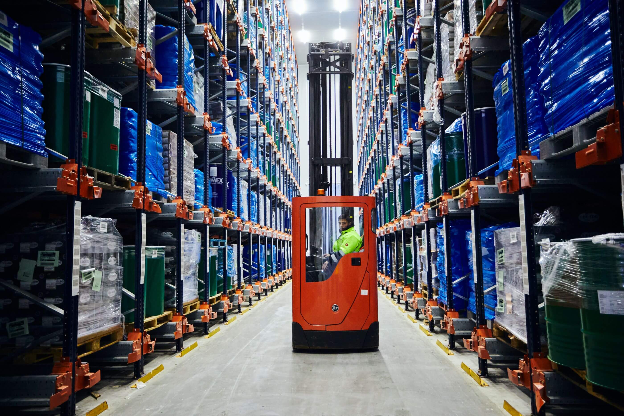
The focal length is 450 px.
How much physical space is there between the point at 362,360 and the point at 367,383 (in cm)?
96

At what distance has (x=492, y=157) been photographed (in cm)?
443

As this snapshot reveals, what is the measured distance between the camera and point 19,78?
284 cm

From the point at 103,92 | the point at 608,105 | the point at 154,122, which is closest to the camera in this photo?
the point at 608,105

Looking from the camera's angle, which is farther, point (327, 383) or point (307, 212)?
point (307, 212)

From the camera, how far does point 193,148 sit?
7.87 metres

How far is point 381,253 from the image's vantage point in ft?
48.7

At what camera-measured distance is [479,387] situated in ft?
12.6

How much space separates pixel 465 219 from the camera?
5.57 meters

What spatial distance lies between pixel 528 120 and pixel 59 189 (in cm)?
332

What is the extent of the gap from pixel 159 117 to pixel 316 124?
293cm

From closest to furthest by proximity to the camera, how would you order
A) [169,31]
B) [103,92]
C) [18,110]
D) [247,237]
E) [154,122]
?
[18,110]
[103,92]
[169,31]
[154,122]
[247,237]

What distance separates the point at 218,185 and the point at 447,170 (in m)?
3.97

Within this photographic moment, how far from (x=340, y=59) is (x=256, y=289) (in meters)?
5.20

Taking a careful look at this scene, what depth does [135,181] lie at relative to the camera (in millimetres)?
4371

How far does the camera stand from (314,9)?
20250 mm

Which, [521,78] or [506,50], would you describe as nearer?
[521,78]

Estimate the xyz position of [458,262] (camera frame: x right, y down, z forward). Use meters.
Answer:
(1.75, 0.65, 5.36)

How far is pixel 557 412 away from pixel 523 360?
38 centimetres

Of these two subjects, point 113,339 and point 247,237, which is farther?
point 247,237

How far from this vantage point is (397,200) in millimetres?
10023

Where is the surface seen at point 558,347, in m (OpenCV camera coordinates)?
(1.48, 0.84, 2.71)

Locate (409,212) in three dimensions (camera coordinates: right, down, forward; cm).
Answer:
(181, 7, 841)
